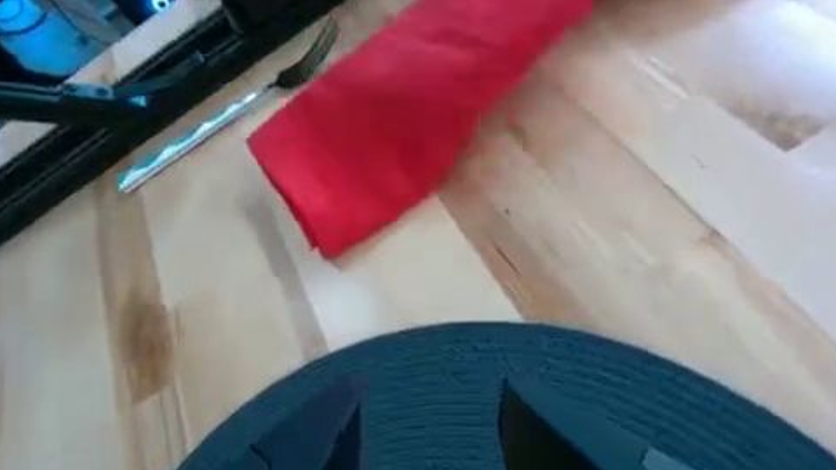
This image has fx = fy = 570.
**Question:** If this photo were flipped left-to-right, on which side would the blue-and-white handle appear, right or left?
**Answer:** Right

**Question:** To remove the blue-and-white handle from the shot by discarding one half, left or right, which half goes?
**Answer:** Left

